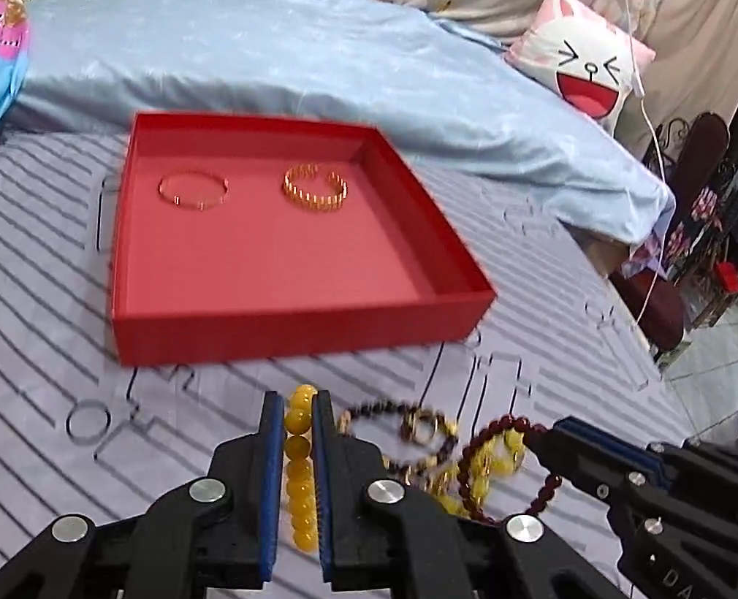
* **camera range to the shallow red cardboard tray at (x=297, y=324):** 245 mm.
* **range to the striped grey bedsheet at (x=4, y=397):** 184 mm.
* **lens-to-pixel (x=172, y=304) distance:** 269 mm.
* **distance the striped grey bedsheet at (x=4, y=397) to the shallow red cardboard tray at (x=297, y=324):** 176 mm.
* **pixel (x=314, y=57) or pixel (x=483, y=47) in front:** Pixel (x=314, y=57).
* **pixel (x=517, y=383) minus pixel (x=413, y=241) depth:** -67 mm.
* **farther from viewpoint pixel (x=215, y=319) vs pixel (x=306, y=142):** Pixel (x=306, y=142).
